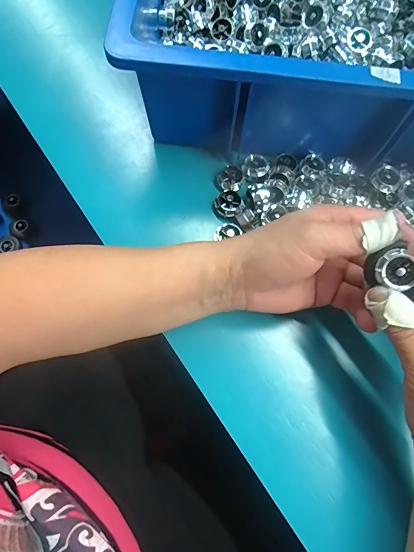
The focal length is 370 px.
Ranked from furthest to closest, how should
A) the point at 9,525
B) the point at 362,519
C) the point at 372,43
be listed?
the point at 372,43
the point at 362,519
the point at 9,525

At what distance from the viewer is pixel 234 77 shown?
256 mm

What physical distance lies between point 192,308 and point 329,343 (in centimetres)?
12.4

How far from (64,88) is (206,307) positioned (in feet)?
0.93

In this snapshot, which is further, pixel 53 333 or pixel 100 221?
pixel 100 221

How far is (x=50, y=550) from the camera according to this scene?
0.25 meters

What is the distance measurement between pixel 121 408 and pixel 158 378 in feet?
0.18

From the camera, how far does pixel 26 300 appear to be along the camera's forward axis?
24.5 cm

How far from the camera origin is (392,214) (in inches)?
8.85

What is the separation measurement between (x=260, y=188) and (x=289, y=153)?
55mm

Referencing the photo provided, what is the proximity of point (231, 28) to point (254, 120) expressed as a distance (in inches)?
4.59

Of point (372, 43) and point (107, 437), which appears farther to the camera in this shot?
point (107, 437)

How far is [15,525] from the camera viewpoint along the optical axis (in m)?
0.23

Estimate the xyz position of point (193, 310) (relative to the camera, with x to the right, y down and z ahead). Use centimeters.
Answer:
(-1.0, 2.5, 27.0)

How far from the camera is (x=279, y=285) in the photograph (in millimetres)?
246

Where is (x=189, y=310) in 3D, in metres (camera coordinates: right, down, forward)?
(-0.013, 0.025, 0.270)

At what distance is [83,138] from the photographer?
35.9 centimetres

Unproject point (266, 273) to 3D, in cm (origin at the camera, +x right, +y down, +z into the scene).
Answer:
(3.9, -0.1, 24.2)

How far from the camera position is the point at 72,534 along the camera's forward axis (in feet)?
0.86

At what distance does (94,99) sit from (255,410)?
1.103ft

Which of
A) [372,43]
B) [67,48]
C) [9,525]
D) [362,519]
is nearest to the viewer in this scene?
[9,525]

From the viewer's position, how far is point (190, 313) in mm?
272

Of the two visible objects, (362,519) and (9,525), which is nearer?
(9,525)
